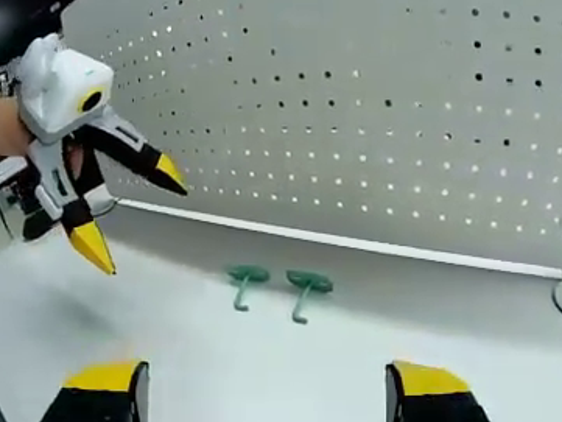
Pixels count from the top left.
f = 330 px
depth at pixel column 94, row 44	39.1 centimetres
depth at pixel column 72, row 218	22.9 centimetres
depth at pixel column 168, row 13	31.0 centimetres
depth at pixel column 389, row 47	23.3 centimetres
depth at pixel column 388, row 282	29.2 centimetres
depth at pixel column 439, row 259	30.2 centimetres
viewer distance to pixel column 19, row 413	17.8 centimetres
